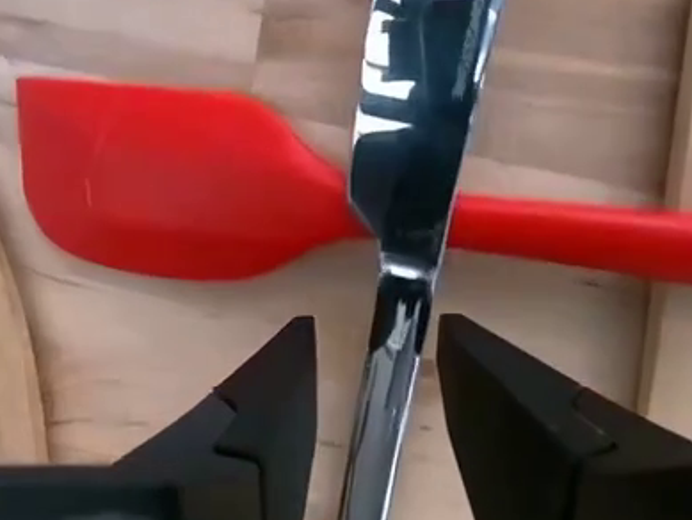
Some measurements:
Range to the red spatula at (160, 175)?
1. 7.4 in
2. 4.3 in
2

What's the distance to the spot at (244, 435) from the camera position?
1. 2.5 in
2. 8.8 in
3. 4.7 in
1

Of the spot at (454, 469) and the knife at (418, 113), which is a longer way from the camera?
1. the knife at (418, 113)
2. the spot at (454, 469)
2

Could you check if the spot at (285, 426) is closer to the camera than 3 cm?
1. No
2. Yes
1

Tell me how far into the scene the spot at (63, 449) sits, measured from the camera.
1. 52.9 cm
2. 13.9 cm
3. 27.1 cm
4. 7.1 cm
2

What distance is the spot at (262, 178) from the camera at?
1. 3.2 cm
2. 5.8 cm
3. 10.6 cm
3

